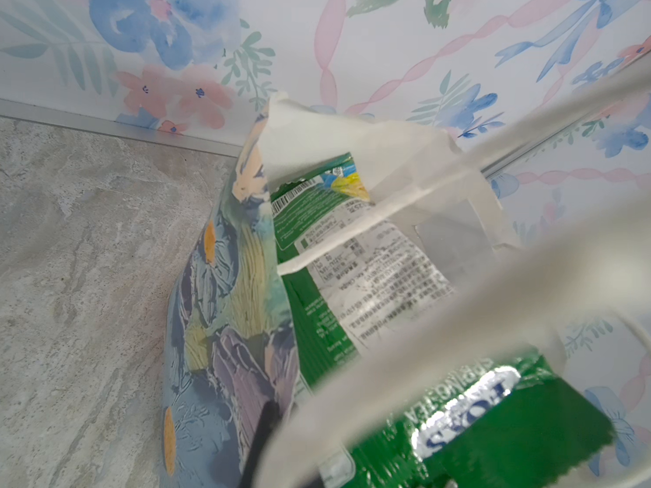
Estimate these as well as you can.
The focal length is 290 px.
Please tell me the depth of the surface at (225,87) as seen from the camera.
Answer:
~38.8 centimeters
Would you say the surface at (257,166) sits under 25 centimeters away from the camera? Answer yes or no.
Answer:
yes
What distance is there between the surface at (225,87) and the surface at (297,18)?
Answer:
~12.0 centimeters
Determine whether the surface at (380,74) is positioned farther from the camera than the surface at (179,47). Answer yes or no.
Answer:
yes
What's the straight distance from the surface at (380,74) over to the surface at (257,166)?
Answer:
~42.2 centimeters
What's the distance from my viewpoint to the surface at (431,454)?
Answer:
~11.2 centimeters
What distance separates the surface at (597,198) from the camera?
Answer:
~71.1 centimeters
